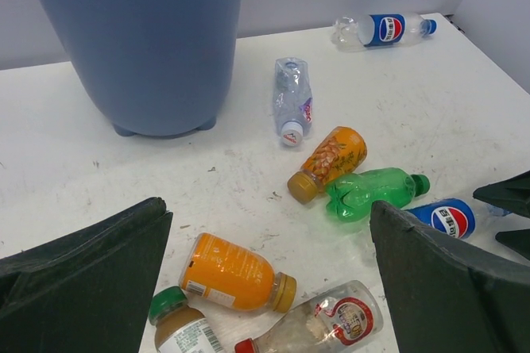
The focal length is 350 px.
### Test: the orange bottle near (228, 275) width greater than 3 inches?
nope

### Looking at the picture, what's the actual width of the blue-capped bottle near (369, 31), in inches? Reply in plain English.
The blue-capped bottle near (369, 31) is approximately 2.3 inches in width.

### How far into the scene is the orange bottle near (228, 275), counting from the camera, in inches? Reply in plain English.
The distance from the camera to the orange bottle near (228, 275) is 13.5 inches.

### Work out how far the green bottle near (387, 184) is from the green cap near (170, 299). [inches] Reply in plain English.
Straight-line distance, the green bottle near (387, 184) to the green cap near (170, 299): 11.2 inches.

